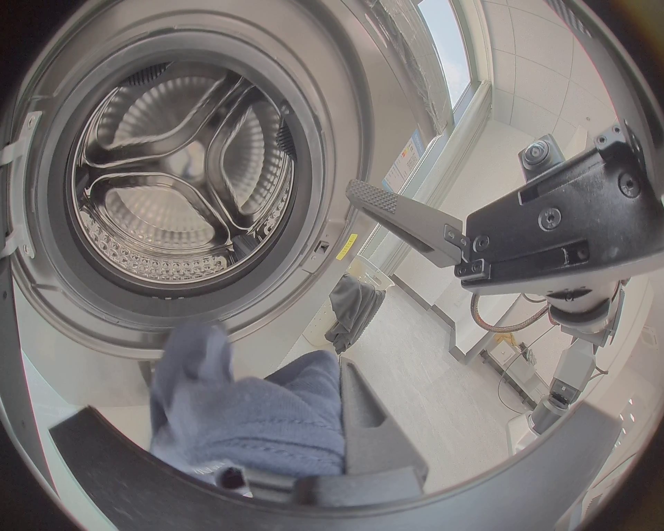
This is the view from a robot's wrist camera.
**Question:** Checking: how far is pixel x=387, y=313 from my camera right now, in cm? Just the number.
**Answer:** 142.4

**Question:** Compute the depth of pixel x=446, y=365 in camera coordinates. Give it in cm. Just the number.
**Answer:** 115.9

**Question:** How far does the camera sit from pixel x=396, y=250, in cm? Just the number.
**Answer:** 191.8

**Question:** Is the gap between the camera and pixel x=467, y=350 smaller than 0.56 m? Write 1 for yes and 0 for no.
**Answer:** 0

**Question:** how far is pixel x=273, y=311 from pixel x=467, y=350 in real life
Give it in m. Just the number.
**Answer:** 1.757

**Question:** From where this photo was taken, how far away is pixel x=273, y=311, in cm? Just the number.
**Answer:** 30.6

